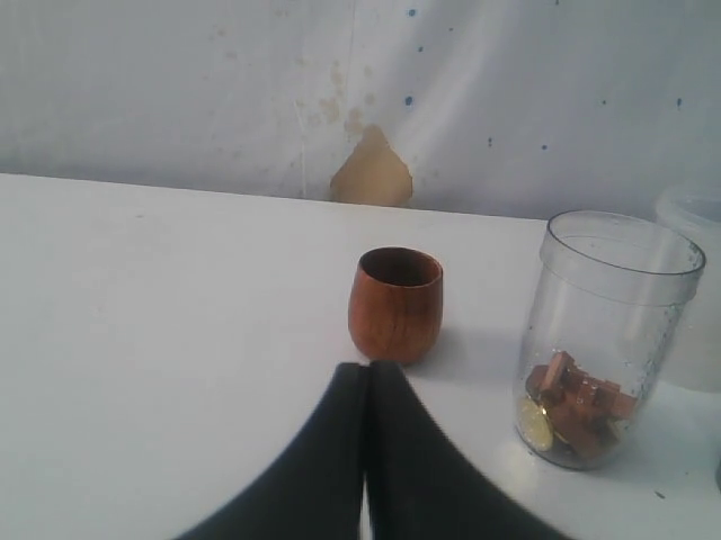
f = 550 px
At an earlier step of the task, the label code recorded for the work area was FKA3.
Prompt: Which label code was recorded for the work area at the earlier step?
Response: The code FKA3.

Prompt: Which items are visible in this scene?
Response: A brown cup, a clear container with small pieces inside, a tan object at the back, a whitish container at the right edge and a dark pointed gripper part are visible on or above a white surface.

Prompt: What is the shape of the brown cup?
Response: The brown cup is rounded, with bulging sides and a circular opening.

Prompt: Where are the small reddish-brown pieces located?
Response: The small reddish-brown pieces are in the bottom of the clear container.

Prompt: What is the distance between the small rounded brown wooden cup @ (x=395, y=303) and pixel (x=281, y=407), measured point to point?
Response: ~108 mm

